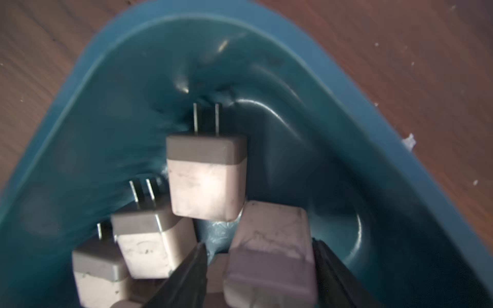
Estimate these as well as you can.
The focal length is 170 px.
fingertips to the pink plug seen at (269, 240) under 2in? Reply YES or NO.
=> YES
